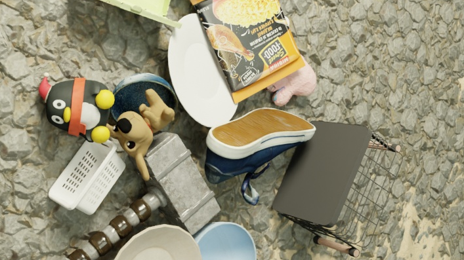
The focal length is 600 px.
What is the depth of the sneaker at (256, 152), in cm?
112.7
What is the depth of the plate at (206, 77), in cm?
108.5
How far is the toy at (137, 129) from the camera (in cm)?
97.6
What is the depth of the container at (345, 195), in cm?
119.3
